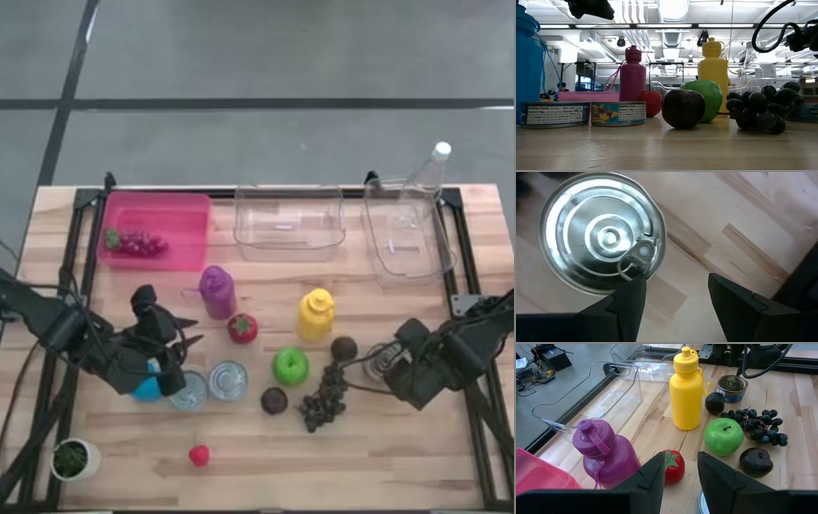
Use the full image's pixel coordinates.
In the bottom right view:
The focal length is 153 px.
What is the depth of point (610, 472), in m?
0.20
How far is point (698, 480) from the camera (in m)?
0.32
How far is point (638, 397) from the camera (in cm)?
51.4
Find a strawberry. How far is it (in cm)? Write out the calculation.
Pixel: (674, 467)
Opposite edges: (673, 450), (675, 484)
Apparent size = sqrt((675 - 673)**2 + (484 - 450)**2) = 34 px
True size ~ 6.3 cm
Depth = focal length * true size / apparent size = 153 * 6.3 / 34 = 28.3 cm
